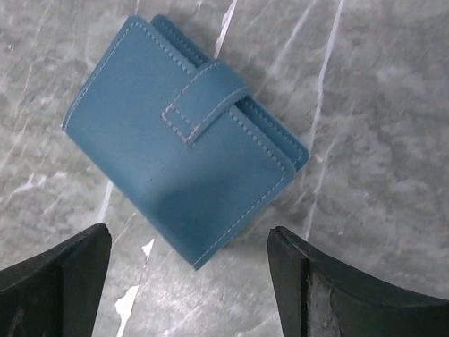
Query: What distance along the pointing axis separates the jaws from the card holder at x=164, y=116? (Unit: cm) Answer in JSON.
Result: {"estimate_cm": 4.2}
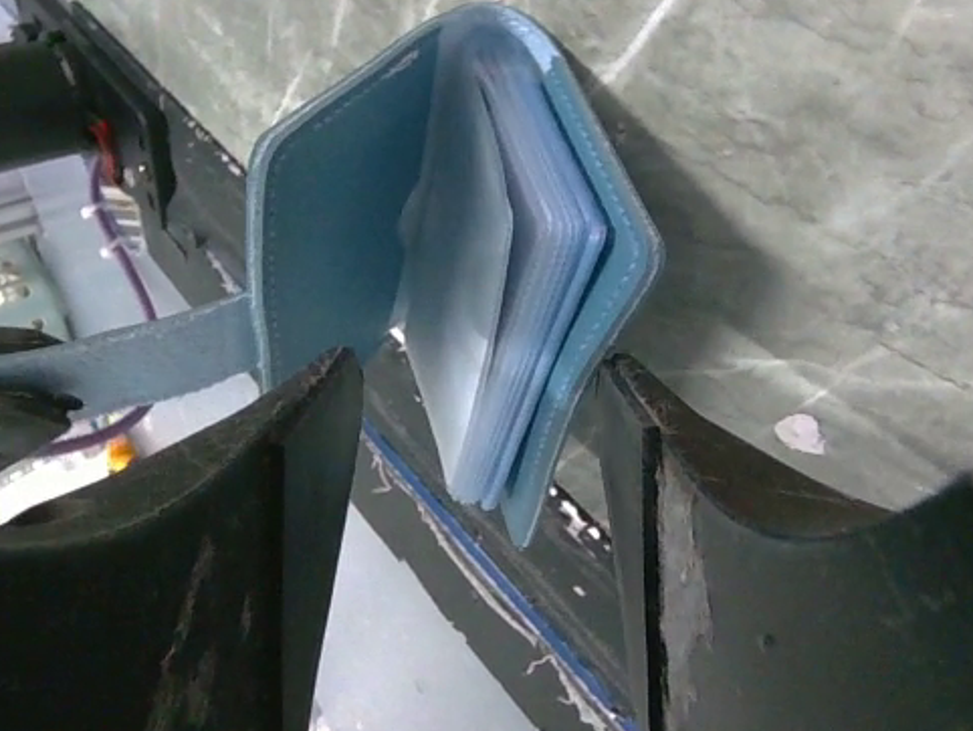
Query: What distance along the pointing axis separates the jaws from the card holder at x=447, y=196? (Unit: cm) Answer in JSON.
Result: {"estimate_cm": 3.9}
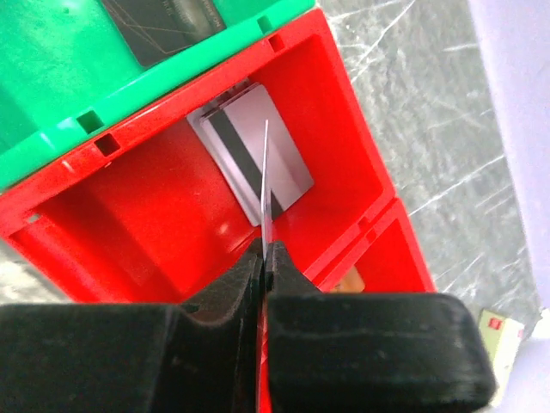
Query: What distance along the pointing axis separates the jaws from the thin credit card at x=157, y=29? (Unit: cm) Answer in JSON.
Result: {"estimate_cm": 12.4}
